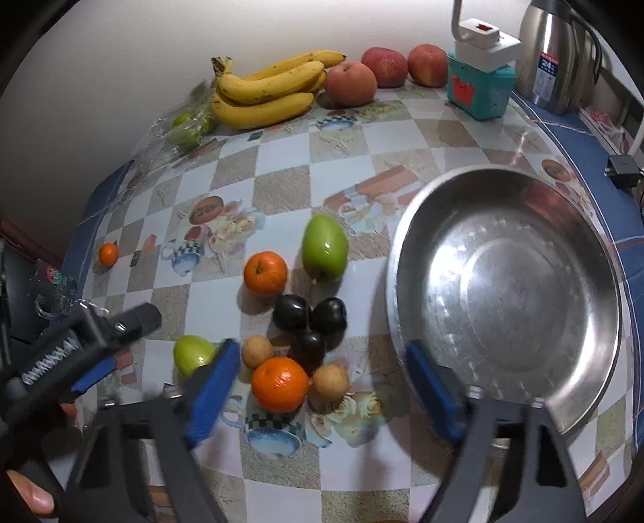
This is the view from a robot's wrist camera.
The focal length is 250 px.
Side to side, the width of the green fruit at pixel 325,244 is about three centimetres.
Comparing how far the orange at pixel 280,384 and the teal box are from the camera, the nearer is the orange.
